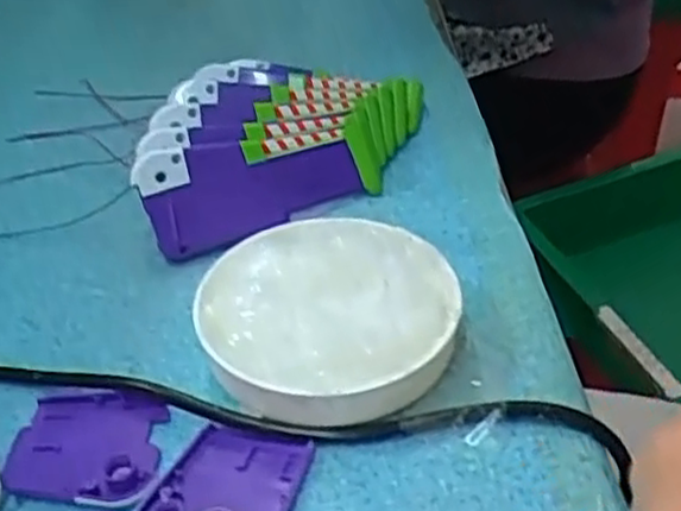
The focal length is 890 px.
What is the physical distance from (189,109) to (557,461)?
0.837 feet

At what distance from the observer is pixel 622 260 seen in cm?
86.7

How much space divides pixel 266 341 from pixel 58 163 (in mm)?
222

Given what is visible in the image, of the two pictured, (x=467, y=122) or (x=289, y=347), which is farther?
(x=467, y=122)

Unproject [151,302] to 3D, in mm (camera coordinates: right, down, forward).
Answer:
(-87, 22, 408)

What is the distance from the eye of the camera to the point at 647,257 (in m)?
0.87

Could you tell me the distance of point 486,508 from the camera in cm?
31.5

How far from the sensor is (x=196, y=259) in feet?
1.39

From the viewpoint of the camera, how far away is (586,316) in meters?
0.69

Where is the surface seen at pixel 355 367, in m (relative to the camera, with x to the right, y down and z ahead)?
(0.006, 0.042, 0.331)

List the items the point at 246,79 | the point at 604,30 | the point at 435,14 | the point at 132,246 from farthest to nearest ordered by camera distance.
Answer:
the point at 604,30 > the point at 435,14 > the point at 246,79 > the point at 132,246

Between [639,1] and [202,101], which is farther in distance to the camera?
[639,1]

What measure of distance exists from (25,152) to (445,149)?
0.782ft

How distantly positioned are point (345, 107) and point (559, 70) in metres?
0.37

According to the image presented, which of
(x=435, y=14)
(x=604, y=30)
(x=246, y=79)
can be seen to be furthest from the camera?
(x=604, y=30)

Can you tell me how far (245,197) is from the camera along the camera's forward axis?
0.44 meters

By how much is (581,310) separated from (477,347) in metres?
0.34

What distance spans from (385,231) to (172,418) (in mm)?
122

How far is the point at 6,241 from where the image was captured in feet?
1.46

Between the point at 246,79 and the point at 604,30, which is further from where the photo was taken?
the point at 604,30

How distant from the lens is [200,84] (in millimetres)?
469

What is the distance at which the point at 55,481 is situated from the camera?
333mm

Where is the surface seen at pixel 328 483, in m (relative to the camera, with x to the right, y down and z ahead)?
(-0.004, 0.083, 0.323)
